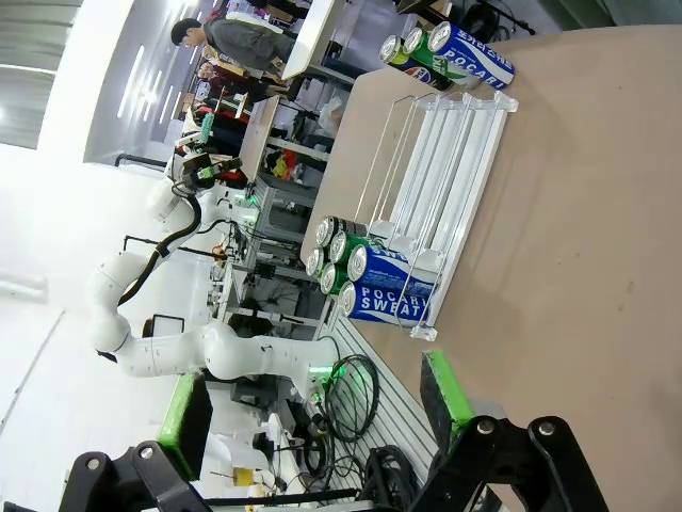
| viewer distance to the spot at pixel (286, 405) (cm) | 131 |
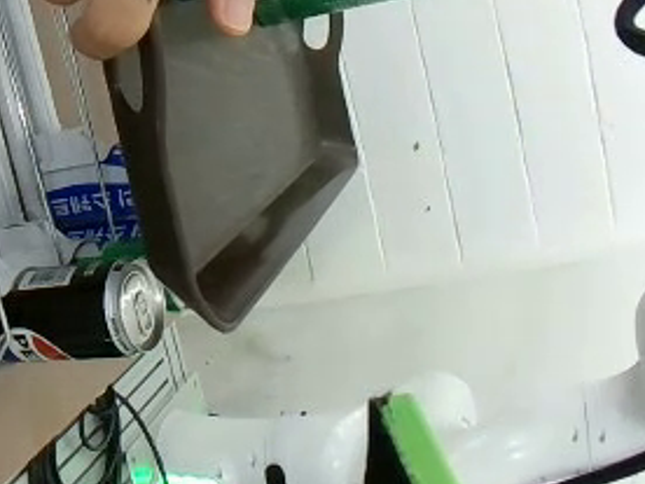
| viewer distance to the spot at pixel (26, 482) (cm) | 79 |
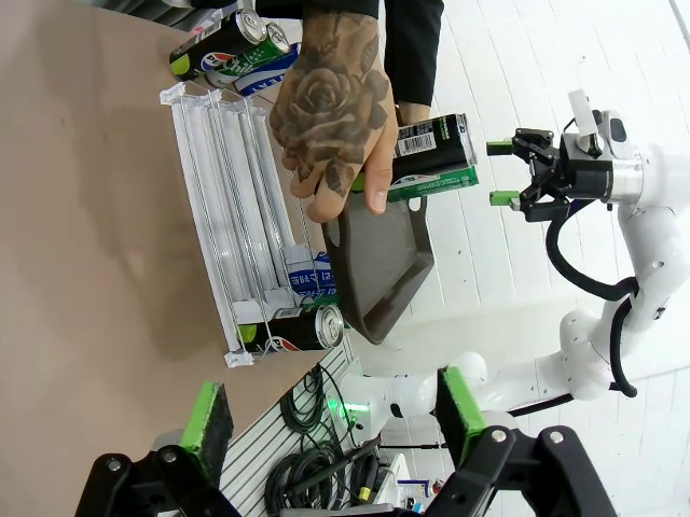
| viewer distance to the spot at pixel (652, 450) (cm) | 168 |
